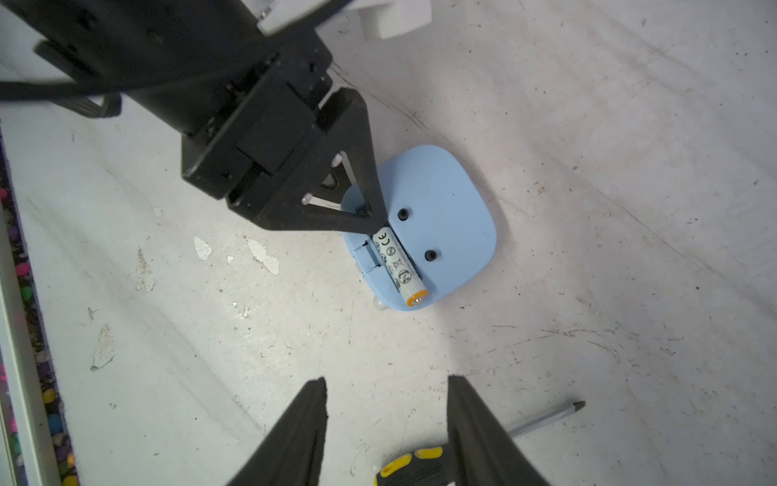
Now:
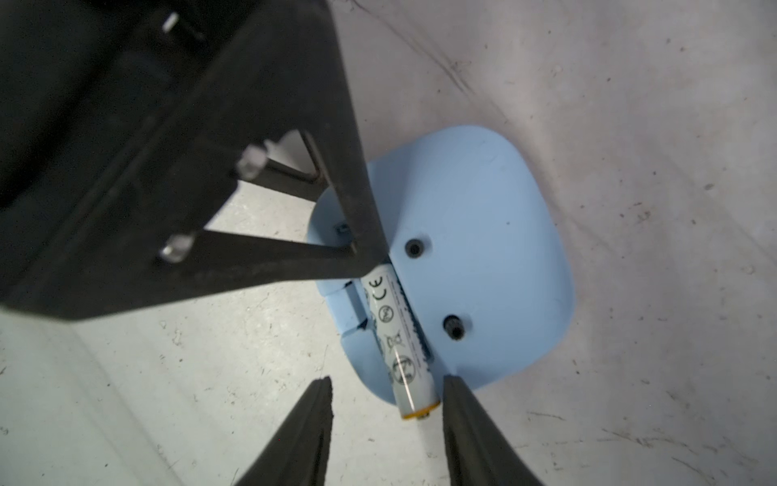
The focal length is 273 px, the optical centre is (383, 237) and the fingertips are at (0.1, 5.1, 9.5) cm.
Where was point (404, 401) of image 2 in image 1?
[407, 293]
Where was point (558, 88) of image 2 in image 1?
[477, 121]
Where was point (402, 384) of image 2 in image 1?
[405, 284]
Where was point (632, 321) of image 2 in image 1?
[546, 256]
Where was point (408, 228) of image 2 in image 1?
[398, 204]
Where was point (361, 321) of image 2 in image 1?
[376, 264]
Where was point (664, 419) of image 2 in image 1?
[578, 316]
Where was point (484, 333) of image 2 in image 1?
[449, 259]
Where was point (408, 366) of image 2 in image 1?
[407, 274]
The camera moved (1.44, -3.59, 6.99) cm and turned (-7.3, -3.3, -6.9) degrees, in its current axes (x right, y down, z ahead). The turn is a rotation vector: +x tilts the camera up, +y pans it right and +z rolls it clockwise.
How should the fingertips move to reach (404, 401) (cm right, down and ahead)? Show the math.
In image 1: (407, 293)
Lens distortion: small
Corrected for the turn = (407, 293) rotated by (7.3, 3.3, 6.9) degrees = (418, 261)
Disparity in y = 261 - 401 = -140 px
Pixels from centre = 261 - 237 = 24 px
Depth = (focal length * move down - pixels from centre * move ahead) / disparity = (273 * (-3.59) - 24 * 6.99) / (-140) = (-980.07 - 167.76) / (-140) = -1147.83 / (-140) = 8.2 cm
Right of the camera: about 0.6 cm
Down from the camera: about 4.6 cm
From the fingertips = (right, down, depth) - fingertips = (0.6, 4.6, 8.2) - (0.1, 5.1, 9.5) = (0.5, -0.5, -1.3) cm
Would the fingertips close on that exact spot? yes
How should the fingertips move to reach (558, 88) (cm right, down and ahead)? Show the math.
In image 1: (477, 121)
Lens distortion: small, but non-square pixels can throw off triangulation
Depth: about 13.5 cm
Right of the camera: about 8.7 cm
Down from the camera: about -6.8 cm
From the fingertips = (right, down, depth) - fingertips = (8.7, -6.8, 13.5) - (0.1, 5.1, 9.5) = (8.6, -11.9, 4.0) cm
Would the fingertips close on that exact spot? no
